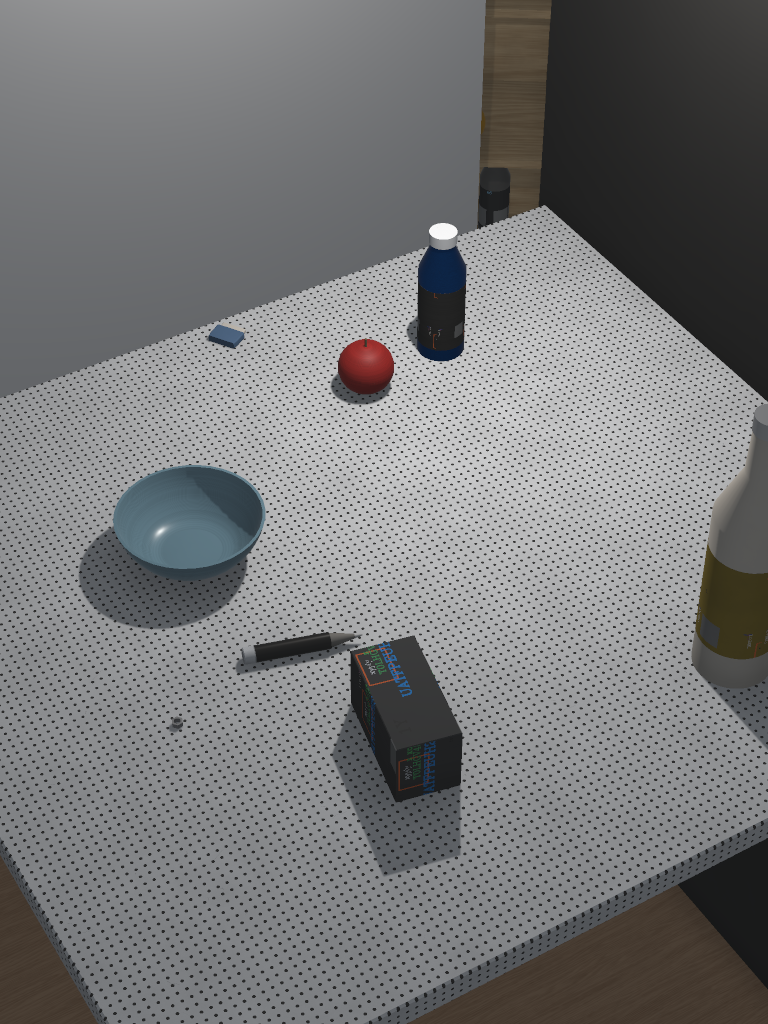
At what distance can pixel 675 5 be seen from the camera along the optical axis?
2.161 m

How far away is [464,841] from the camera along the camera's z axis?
1.837 metres

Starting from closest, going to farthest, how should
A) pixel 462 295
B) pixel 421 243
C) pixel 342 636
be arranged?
pixel 342 636 → pixel 462 295 → pixel 421 243

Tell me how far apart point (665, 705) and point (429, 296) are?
55.5 cm

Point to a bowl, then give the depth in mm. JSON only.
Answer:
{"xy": [189, 521], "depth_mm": 2124}

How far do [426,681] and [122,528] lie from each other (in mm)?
376

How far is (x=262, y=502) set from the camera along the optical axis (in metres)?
2.078

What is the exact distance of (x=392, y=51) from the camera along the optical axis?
8.201 feet

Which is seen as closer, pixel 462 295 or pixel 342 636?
pixel 342 636

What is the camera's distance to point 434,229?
2.235 meters

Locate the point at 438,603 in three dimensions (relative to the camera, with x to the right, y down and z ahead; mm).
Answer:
(53, 88, 2048)

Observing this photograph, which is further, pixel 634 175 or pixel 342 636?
pixel 634 175

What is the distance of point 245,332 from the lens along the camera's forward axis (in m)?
2.352

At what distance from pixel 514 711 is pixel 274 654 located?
231mm

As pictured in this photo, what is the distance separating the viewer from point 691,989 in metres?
2.754

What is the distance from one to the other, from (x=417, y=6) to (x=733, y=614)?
3.065 feet

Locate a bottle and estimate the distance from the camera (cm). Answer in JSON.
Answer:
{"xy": [441, 296], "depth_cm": 225.9}

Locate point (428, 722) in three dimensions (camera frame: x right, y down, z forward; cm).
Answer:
(3.9, 18.3, 184.3)

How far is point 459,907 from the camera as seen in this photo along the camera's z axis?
1.785 m
